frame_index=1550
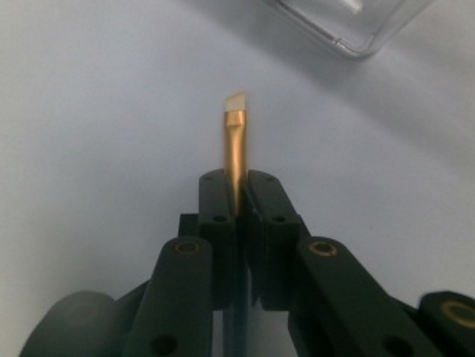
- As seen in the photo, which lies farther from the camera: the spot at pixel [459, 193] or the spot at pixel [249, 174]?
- the spot at pixel [459, 193]
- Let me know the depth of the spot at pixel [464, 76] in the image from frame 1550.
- 120 mm
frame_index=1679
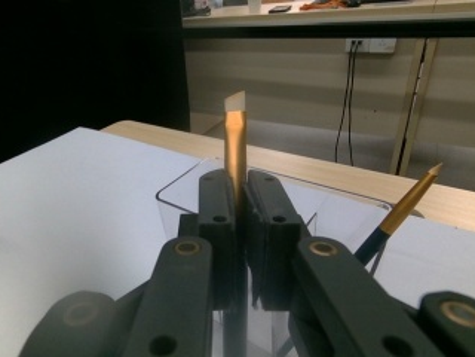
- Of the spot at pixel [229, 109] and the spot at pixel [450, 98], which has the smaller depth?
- the spot at pixel [229, 109]
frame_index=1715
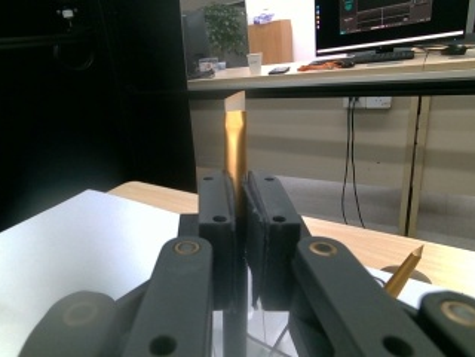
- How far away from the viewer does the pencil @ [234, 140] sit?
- 92 mm
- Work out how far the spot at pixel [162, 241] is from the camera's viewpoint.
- 422 mm
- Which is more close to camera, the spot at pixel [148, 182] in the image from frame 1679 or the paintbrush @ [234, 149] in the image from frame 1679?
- the paintbrush @ [234, 149] in the image from frame 1679
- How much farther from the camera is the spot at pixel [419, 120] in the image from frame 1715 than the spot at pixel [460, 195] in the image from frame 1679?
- 883 mm
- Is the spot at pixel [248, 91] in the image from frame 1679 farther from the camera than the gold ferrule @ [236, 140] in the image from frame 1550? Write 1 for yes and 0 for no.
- 1
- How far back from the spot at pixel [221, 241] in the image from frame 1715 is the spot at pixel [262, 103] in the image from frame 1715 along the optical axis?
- 1476 mm
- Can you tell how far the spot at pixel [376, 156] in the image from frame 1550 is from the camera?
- 116 mm
